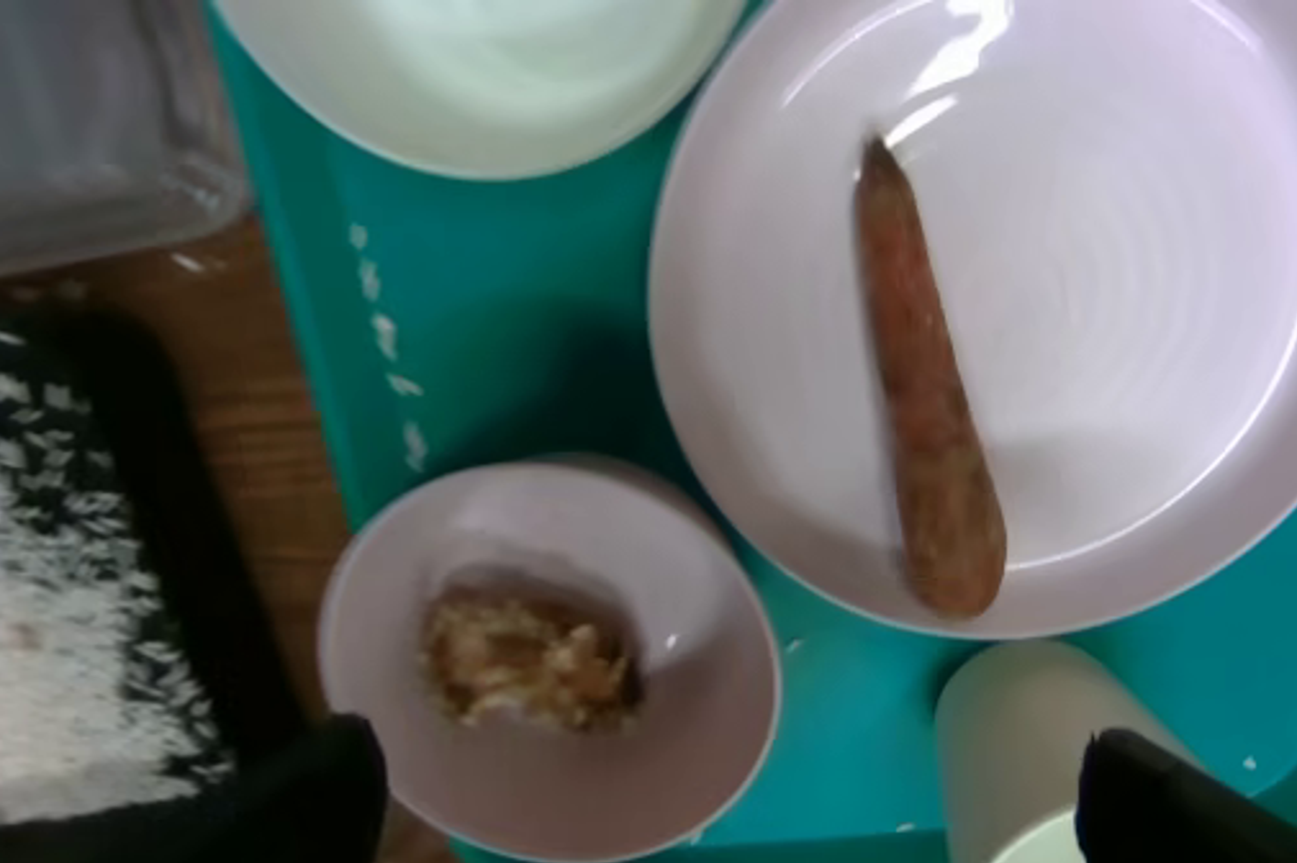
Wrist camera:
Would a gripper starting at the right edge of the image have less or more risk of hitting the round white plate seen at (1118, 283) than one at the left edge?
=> more
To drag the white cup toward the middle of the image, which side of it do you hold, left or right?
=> left
